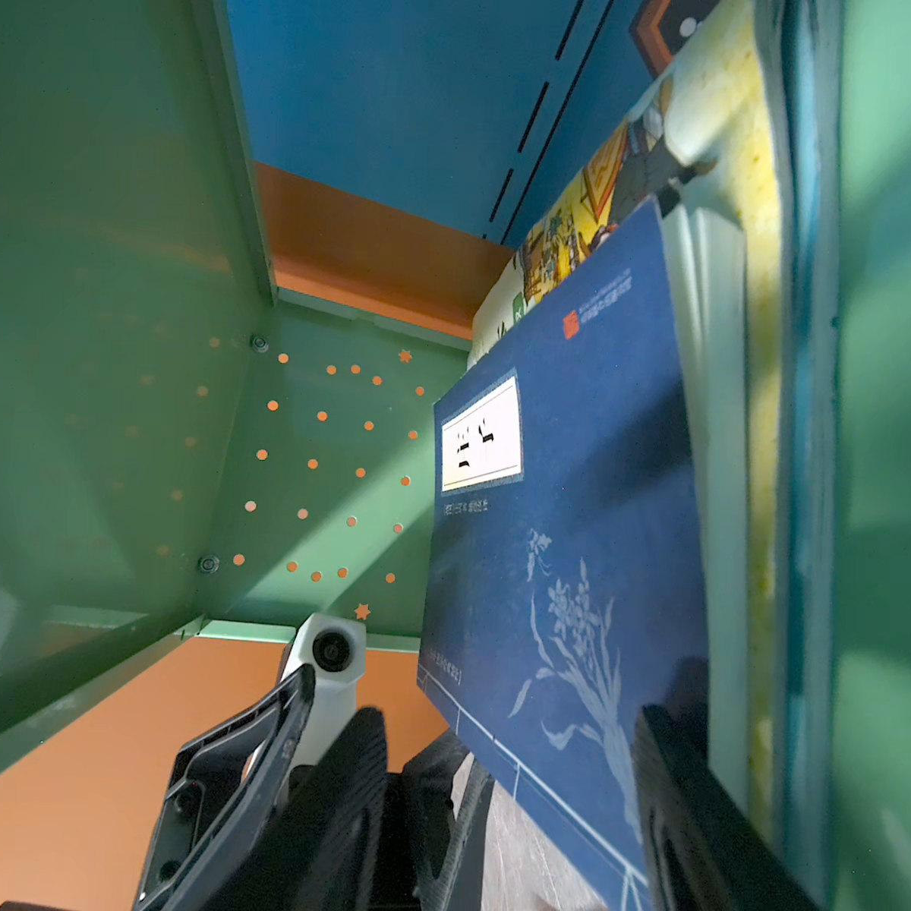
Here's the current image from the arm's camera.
The yellow book at (584,214) remains still. In the picture, must the teal book at (804,396) travel down or up to get to it?
a. down b. up

b.

Going by the photo, to move the teal book at (804,396) to where the navy book at (568,514) is, would you go right or left?
a. left b. right

a.

To get the teal book at (804,396) over to the yellow book at (584,214), would it have to go right or left in the image?
a. left b. right

a.

Which way in the image, up or down, should the robot move the navy book at (568,514) to put it at the yellow book at (584,214)?
a. up b. down

a.

to bring the yellow book at (584,214) to the teal book at (804,396), closer to camera or farther from camera?
a. farther b. closer

b.

